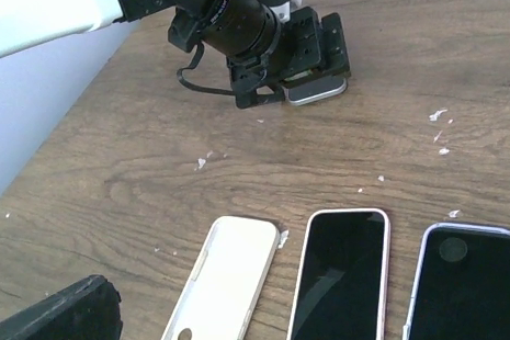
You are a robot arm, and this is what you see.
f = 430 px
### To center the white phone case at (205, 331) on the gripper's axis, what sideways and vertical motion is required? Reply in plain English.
Jog 9.8cm to the left and 23.5cm down.

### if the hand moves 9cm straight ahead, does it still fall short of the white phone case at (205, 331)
yes

